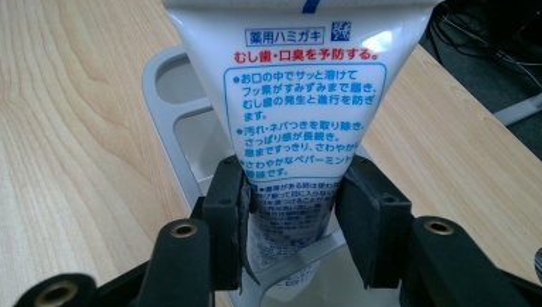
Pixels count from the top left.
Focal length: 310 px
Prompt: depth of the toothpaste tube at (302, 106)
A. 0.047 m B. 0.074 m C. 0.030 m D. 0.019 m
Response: B.

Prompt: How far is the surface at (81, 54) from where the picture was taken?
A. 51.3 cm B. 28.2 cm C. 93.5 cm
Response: B.

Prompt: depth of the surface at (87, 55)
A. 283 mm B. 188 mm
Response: A.

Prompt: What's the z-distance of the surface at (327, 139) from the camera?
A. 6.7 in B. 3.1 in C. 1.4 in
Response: B.

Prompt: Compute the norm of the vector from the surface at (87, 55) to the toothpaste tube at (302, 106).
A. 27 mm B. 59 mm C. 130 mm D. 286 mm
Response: D.

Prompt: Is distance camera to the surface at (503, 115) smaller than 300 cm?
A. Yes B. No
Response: A.

